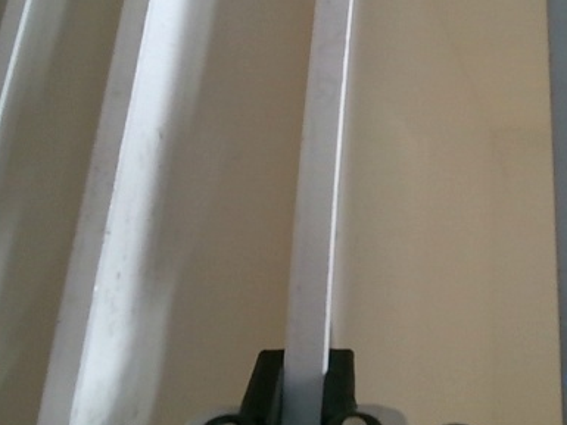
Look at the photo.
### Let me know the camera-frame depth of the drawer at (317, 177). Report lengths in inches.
The estimated depth of the drawer at (317, 177) from the camera is 5.9in.

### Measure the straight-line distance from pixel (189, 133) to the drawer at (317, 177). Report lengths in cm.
The straight-line distance between pixel (189, 133) and the drawer at (317, 177) is 6.6cm.

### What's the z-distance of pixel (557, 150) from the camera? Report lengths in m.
Measured from the camera, pixel (557, 150) is 0.121m away.

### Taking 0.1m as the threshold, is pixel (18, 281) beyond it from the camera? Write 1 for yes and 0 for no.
1

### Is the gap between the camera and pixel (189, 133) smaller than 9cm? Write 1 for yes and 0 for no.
0

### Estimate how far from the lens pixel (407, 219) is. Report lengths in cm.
The camera sees pixel (407, 219) at a depth of 24.0cm.

